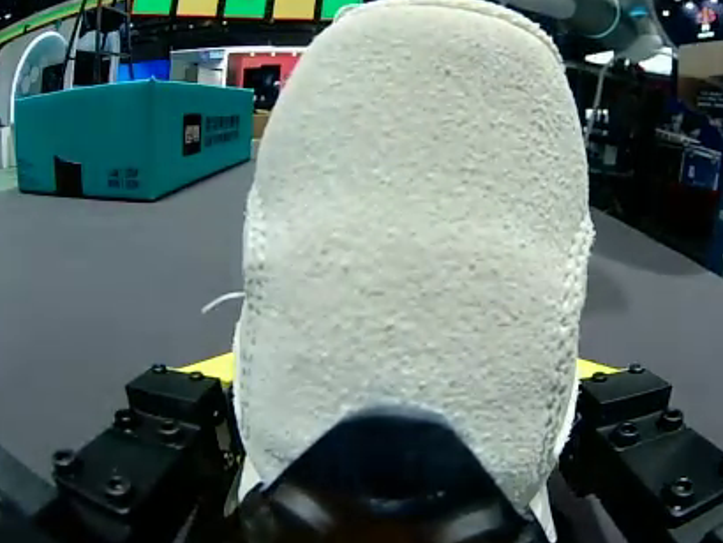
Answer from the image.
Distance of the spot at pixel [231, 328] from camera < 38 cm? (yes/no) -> Yes.
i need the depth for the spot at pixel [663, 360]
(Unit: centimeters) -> About 14.9 cm.
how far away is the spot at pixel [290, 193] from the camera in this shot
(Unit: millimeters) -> Roughly 62 mm from the viewpoint.
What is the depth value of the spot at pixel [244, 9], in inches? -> I'd say 197.1 in.
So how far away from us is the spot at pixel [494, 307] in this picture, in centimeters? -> It's roughly 5.4 cm from the lens.
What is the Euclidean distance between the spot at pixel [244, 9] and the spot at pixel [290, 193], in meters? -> About 6.908 m.
